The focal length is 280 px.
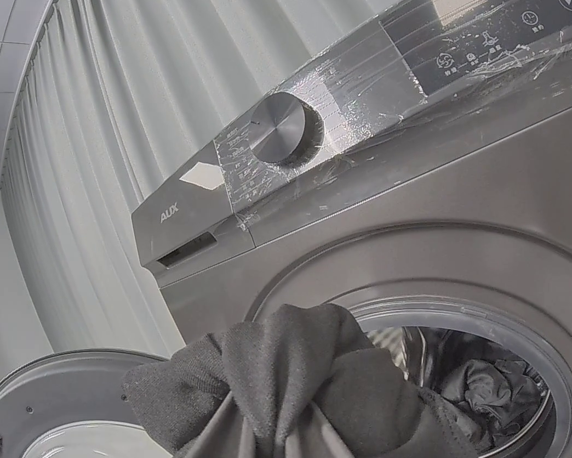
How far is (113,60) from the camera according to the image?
3.639 ft

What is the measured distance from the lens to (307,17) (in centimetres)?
71.9

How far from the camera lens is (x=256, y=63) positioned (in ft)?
2.663

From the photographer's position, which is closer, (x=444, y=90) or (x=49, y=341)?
(x=444, y=90)

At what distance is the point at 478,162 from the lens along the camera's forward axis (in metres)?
0.173

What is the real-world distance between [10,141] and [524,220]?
421.0cm

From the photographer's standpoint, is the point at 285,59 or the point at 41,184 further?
the point at 41,184

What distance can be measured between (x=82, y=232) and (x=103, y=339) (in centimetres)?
80.6

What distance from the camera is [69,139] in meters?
1.432

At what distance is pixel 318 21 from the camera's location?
0.694m

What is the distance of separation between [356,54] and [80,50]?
1850 mm

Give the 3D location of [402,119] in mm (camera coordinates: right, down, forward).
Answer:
(81, -75, 184)

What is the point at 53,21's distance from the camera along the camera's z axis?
55.65 inches

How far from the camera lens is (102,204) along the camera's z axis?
52.63 inches

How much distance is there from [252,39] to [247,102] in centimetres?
19.8

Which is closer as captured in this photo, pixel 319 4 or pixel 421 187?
pixel 421 187

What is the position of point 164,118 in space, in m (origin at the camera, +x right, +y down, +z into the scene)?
(-0.460, -0.429, 0.994)
